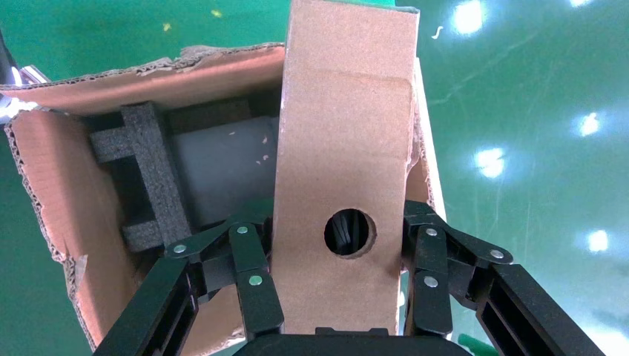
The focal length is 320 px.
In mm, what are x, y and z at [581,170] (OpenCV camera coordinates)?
(638, -27, 772)

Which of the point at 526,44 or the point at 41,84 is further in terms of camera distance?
the point at 526,44

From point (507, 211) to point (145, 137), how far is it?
2.445 feet

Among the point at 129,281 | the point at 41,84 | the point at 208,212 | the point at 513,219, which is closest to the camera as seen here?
the point at 41,84

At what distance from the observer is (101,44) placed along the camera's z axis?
18.24 inches

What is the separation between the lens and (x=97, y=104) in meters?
0.379

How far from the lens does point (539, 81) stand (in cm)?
69.9

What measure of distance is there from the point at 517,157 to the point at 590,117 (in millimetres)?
222

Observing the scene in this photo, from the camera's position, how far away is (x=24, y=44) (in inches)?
17.24

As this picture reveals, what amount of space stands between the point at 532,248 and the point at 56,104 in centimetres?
93.9

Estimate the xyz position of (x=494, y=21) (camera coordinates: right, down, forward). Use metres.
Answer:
(0.359, -0.324, 0.647)

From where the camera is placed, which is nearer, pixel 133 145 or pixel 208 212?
pixel 133 145

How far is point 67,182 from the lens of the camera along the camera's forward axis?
1.102 ft

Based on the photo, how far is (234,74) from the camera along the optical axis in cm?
38.8

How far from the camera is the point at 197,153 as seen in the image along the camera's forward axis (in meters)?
0.553

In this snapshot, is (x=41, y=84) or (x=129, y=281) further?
(x=129, y=281)

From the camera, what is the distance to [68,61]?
0.455 metres

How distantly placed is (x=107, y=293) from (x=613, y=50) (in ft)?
3.517

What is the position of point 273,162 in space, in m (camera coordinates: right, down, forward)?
(-0.079, -0.034, 0.592)

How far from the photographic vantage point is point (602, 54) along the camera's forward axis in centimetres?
73.0

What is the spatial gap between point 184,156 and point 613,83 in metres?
0.963

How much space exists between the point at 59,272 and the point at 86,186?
0.830ft

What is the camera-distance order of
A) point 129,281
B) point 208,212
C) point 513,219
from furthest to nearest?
1. point 513,219
2. point 208,212
3. point 129,281
